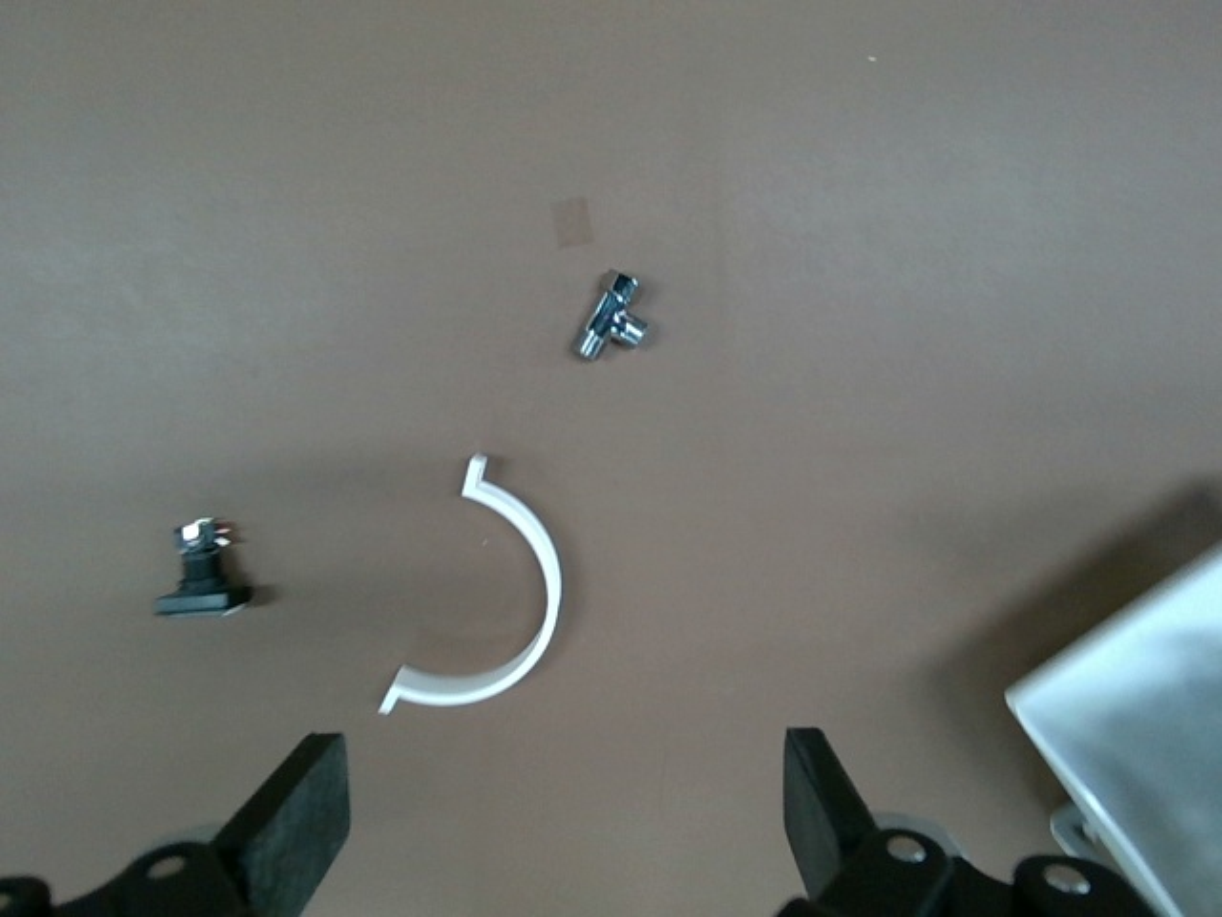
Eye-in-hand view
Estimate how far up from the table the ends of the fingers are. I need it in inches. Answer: 13.8
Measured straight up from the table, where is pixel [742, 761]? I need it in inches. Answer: 0.0
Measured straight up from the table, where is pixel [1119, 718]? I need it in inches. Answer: 1.2
